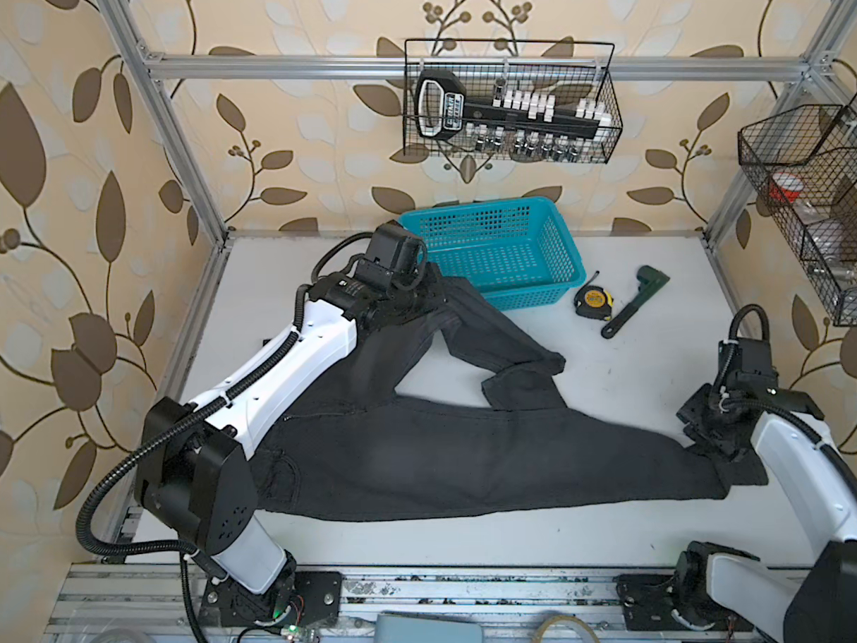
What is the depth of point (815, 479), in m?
0.492
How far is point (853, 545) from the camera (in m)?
0.428
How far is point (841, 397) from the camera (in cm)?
88.6
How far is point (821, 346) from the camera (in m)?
0.938
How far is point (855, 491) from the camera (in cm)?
46.8
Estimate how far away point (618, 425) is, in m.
0.918
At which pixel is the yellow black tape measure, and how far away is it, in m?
(593, 301), 1.072 m
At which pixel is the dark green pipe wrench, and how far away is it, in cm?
(649, 278), 112.8 cm
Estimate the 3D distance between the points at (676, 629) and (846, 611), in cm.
40.0
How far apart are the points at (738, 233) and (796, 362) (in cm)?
36.3
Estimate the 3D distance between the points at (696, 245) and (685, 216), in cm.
7.3
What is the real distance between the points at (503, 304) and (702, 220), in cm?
58.0
